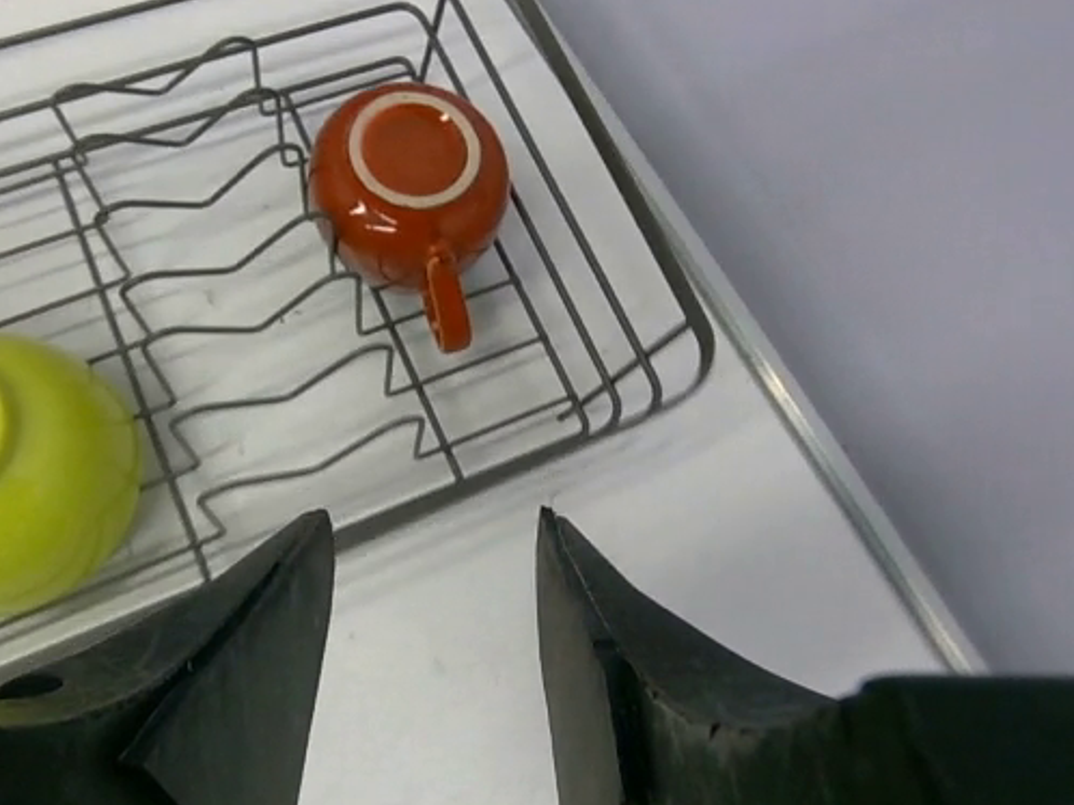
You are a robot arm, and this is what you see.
### To bring the rack at (x=111, y=210) to the middle of the view, should the viewport pan left or right?
(a) right
(b) left
(b)

### To protect a centred gripper from the rack at (x=111, y=210), on which side should a bumper pad go, right or left?
(a) left
(b) right
(a)

